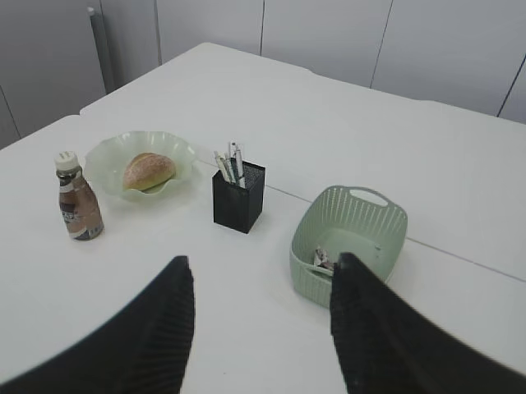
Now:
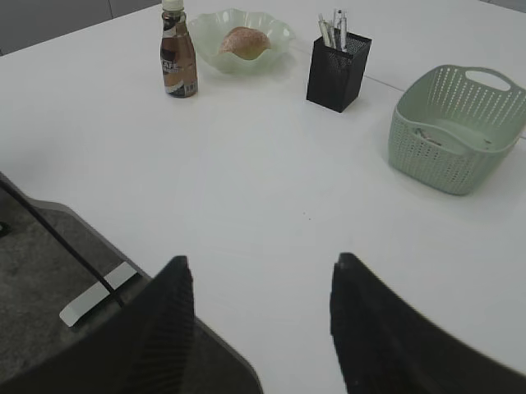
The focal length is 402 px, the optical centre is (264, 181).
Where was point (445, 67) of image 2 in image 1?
[331, 188]
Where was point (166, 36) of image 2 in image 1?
[63, 191]
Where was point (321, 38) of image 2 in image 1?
[219, 172]
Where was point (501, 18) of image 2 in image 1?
[381, 104]
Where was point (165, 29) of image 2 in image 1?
[61, 185]
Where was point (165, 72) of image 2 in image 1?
[67, 221]
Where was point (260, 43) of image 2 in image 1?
[164, 169]
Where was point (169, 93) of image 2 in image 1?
[73, 238]
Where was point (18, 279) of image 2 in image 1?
out of view
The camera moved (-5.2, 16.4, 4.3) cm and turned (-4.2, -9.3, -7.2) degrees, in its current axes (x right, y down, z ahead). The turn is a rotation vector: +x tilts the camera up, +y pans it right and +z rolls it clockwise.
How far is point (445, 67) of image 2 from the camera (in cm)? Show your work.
Same point in image 1: (331, 188)
Lens distortion: small
With the camera's turn undone = (331, 188) rotated by (4.2, 9.3, 7.2) degrees = (401, 171)
Parallax in y = 171 - 67 = 104 px
Pixels from centre = 171 - 181 = -10 px
Depth = (focal length * move down - pixels from centre * move ahead) / parallax = (402 * 16.4 - (-10) * 4.3) / 104 = (6592.8 - (-43)) / 104 = 6635.8 / 104 = 63.8 cm
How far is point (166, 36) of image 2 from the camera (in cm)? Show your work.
Same point in image 1: (63, 191)
Lens distortion: small
With the camera's turn undone = (63, 191) rotated by (4.2, 9.3, 7.2) degrees = (141, 142)
Parallax in y = 142 - 36 = 106 px
Pixels from centre = 142 - 181 = -39 px
Depth = (focal length * move down - pixels from centre * move ahead) / parallax = (402 * 16.4 - (-39) * 4.3) / 106 = (6592.8 - (-167.7)) / 106 = 6760.5 / 106 = 63.8 cm
